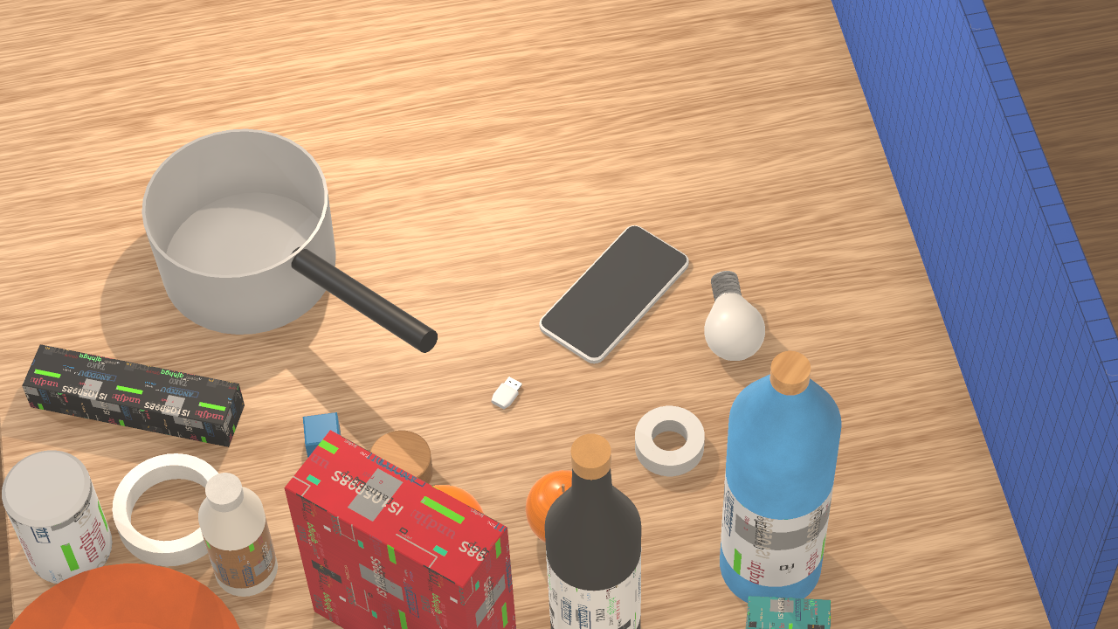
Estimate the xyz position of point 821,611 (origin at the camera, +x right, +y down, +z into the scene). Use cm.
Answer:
(21.3, 24.1, 191.5)

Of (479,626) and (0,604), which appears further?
(0,604)

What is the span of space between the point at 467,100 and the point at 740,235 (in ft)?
1.025

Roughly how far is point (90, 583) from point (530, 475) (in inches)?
15.47

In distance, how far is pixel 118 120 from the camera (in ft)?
7.647

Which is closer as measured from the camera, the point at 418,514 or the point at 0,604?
the point at 418,514

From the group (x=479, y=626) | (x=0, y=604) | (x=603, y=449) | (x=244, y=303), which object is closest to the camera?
(x=603, y=449)

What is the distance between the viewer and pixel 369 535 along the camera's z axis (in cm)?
181.9

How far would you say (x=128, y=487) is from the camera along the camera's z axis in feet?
6.780

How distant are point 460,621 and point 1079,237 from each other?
178.2 centimetres

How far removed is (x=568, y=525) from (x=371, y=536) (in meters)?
0.152

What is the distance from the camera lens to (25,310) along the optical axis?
7.233 ft

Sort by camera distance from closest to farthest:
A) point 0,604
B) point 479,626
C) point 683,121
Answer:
1. point 479,626
2. point 683,121
3. point 0,604

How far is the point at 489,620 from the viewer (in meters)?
1.888

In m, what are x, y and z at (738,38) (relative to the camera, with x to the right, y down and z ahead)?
(0.181, -0.278, 2.371)

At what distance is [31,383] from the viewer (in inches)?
83.20

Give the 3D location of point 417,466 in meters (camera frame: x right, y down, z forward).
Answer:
(-0.124, 0.134, 2.066)

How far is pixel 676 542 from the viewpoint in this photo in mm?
2050

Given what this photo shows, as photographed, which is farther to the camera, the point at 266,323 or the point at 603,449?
the point at 266,323

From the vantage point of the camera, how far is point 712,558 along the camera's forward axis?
2.040 meters

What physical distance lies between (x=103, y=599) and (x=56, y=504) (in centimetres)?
10.8

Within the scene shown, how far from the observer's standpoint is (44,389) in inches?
83.05

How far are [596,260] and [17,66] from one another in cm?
63.6
